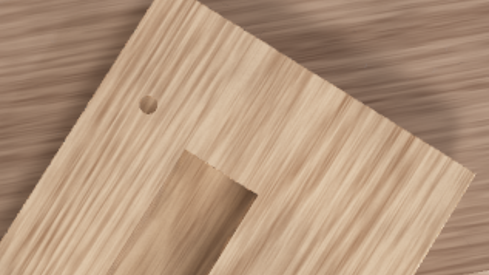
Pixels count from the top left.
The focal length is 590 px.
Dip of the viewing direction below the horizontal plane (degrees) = 85
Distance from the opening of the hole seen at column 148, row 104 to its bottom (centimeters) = 0.3
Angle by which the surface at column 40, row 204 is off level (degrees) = 0
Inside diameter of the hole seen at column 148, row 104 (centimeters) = 0.7
